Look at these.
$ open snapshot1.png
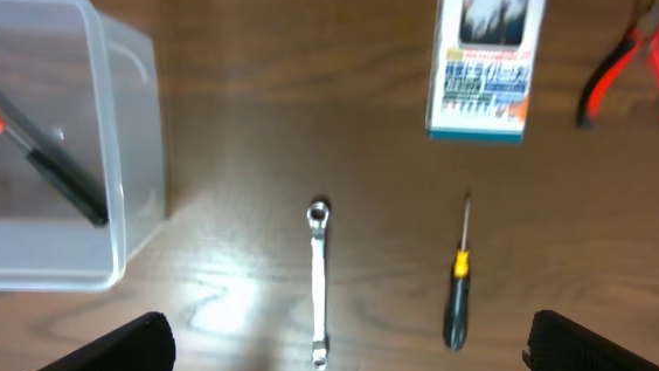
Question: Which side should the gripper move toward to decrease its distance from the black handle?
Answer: right

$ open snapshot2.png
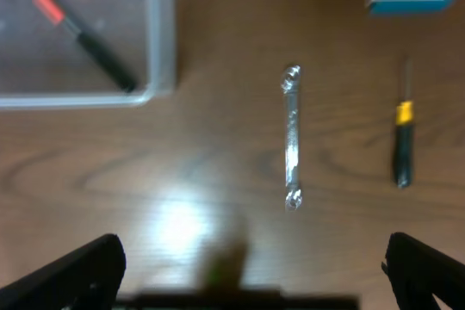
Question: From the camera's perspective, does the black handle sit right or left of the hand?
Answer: left

